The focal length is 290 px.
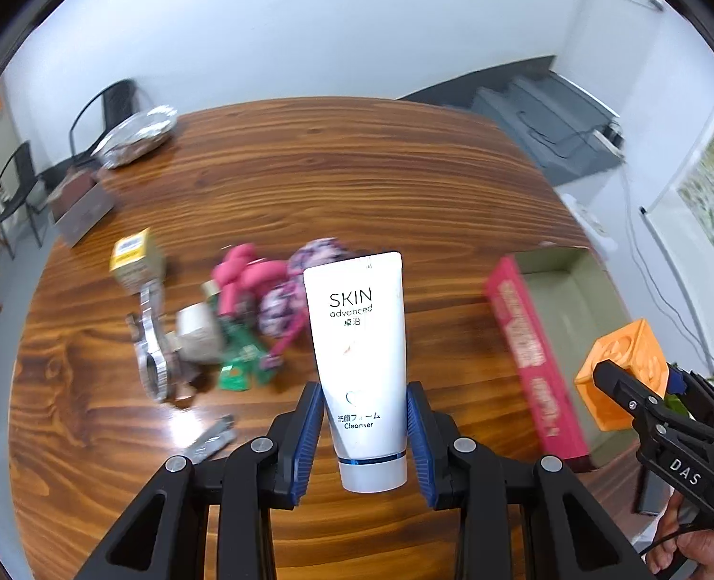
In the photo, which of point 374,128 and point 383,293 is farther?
point 374,128

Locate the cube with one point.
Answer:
[649, 353]

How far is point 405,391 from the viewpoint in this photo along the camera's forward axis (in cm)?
10.8

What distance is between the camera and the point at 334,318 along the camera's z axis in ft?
0.334

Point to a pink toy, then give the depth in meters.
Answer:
[245,275], 0.235 meters

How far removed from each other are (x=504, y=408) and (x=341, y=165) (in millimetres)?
389

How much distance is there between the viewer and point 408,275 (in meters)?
0.313

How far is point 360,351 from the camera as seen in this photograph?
101 millimetres

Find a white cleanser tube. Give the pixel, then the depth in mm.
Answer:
[359, 355], 101 mm

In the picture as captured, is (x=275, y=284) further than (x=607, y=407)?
Yes

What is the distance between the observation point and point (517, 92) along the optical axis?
1.348m

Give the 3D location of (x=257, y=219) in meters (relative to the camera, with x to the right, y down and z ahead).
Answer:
(-0.122, -0.087, 0.339)

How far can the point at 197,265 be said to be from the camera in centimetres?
29.6

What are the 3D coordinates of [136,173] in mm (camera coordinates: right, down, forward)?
(-405, -226, 397)

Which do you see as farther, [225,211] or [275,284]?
[225,211]

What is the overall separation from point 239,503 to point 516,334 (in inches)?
11.33

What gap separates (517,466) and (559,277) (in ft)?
1.216

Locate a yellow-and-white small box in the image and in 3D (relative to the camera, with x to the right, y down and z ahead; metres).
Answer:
(133, 260), at (-0.226, -0.035, 0.233)

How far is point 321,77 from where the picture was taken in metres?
1.423

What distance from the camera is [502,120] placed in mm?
1287

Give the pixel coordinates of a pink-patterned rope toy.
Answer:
[312, 260]

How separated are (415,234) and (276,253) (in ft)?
0.543

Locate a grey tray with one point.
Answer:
[81, 210]
